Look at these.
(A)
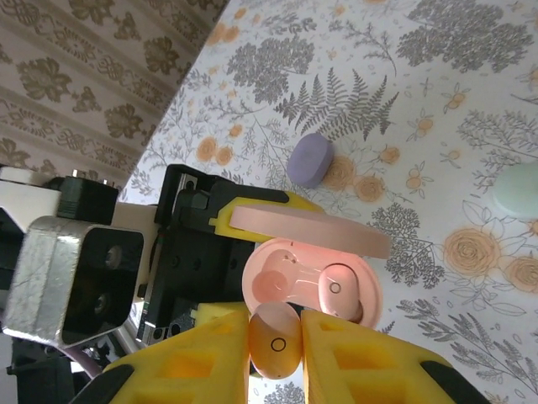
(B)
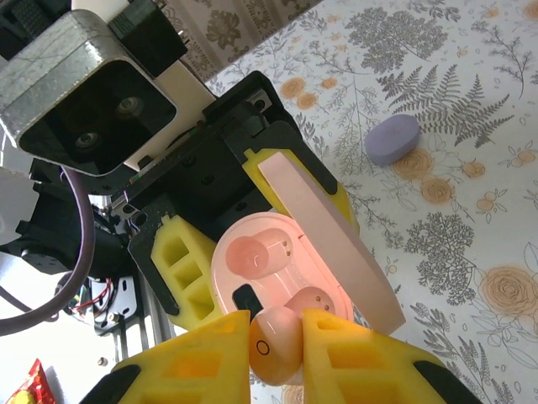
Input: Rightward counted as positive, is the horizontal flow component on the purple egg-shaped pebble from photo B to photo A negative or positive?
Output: negative
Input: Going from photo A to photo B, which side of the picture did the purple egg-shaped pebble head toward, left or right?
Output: right
